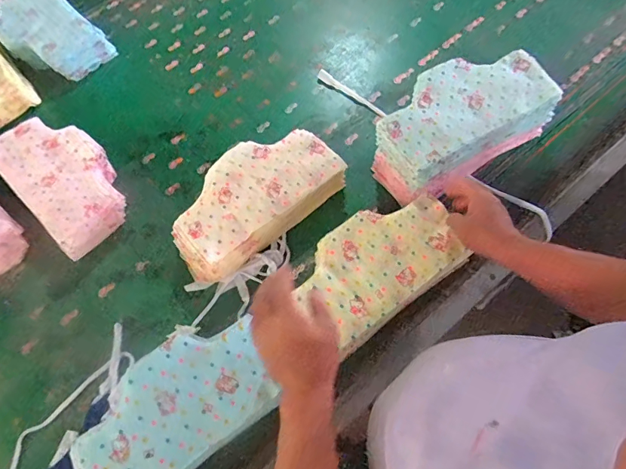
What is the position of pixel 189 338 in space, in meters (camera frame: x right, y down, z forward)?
(-0.186, 0.156, 0.631)

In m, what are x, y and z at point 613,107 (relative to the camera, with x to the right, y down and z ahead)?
(0.665, -0.281, 0.926)

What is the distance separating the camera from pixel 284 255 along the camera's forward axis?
0.754 m

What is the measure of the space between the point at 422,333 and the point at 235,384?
326mm

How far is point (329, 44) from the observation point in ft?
3.287

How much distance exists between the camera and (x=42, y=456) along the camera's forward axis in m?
0.649

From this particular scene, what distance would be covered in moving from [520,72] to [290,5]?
0.590 meters

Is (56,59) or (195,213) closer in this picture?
(195,213)

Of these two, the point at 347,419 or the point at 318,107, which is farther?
the point at 318,107

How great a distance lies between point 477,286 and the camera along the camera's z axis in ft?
2.450

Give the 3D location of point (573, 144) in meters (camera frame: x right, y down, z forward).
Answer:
(0.539, -0.186, 0.866)

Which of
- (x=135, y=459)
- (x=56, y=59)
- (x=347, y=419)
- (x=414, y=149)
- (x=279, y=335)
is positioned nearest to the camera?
(x=279, y=335)

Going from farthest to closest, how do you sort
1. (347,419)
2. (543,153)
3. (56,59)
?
(56,59), (543,153), (347,419)

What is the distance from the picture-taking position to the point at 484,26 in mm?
1031

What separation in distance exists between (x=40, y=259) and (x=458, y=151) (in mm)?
788

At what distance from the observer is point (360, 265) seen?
67.7cm

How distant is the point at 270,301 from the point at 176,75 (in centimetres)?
71.2

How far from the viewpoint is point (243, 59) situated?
99.2 cm

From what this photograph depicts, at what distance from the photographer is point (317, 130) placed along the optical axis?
2.941 ft

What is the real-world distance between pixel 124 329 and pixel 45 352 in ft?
0.468

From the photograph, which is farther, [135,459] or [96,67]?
[96,67]

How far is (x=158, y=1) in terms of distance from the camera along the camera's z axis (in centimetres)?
111.4

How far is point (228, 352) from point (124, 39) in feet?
2.891
